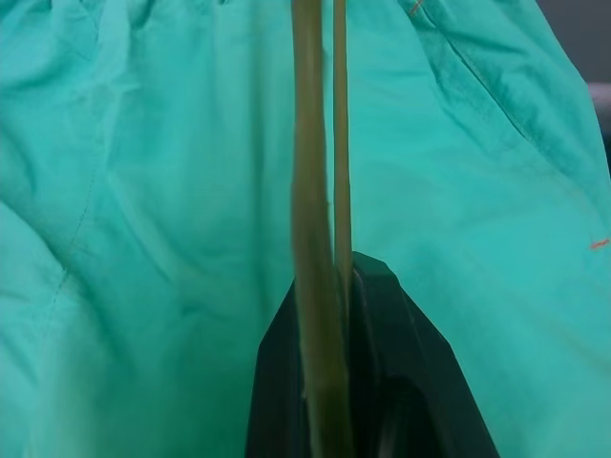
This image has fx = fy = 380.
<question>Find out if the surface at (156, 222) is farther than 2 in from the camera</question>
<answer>Yes.</answer>
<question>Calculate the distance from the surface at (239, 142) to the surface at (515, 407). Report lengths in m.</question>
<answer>About 0.128 m.</answer>
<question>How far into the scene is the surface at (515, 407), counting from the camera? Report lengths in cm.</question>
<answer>About 10.1 cm.</answer>
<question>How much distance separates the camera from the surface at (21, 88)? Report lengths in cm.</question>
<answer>About 16.4 cm.</answer>
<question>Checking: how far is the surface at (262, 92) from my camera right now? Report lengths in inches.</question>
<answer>About 6.1 in.</answer>
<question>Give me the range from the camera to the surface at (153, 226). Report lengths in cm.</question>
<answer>About 13.9 cm.</answer>
